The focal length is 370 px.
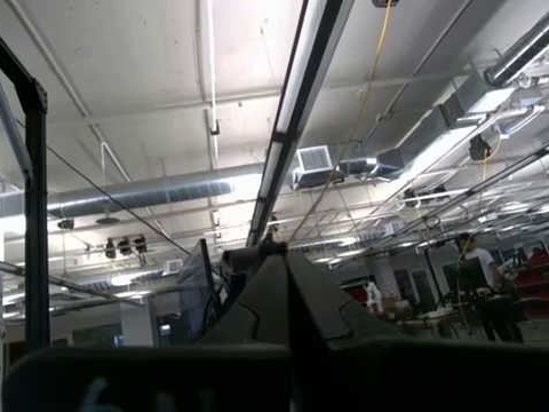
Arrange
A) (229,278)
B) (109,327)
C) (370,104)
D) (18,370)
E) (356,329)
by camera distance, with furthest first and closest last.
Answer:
(109,327) > (370,104) > (229,278) > (356,329) > (18,370)

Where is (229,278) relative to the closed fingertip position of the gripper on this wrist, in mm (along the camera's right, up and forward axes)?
(-61, -75, 368)

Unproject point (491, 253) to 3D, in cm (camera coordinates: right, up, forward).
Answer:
(289.0, -63.9, 517.8)

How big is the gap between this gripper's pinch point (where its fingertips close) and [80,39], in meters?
2.45

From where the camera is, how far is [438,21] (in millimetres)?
2582

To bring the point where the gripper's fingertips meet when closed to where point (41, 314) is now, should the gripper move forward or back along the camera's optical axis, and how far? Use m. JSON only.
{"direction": "forward", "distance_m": 0.581}

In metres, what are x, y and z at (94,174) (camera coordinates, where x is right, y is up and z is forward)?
(-1.697, 0.296, 3.337)

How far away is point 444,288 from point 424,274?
0.961 feet

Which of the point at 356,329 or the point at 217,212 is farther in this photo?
the point at 217,212

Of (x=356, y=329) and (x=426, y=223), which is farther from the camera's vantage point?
(x=426, y=223)

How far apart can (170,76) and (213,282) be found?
74.74 inches

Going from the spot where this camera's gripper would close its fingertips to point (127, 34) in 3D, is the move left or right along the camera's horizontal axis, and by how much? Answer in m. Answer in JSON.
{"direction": "left", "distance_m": 0.869}

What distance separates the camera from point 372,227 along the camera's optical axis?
5262 millimetres

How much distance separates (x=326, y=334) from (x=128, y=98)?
2840mm

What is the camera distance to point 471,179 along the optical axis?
5.13 m

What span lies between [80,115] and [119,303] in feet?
9.30

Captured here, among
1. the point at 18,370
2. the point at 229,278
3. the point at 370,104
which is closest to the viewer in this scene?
the point at 18,370

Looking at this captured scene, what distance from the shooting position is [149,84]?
2499 millimetres

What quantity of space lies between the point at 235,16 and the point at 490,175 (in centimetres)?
411.7

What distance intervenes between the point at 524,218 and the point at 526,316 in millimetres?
1421

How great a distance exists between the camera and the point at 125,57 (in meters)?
2.24

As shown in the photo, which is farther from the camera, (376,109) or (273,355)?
(376,109)

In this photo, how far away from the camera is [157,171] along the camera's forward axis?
3.55 metres

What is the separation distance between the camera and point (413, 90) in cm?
326.5

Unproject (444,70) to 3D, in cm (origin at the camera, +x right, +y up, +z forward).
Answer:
(136.2, 109.5, 309.8)

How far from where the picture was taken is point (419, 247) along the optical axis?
528.1cm

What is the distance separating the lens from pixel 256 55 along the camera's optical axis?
2501 mm
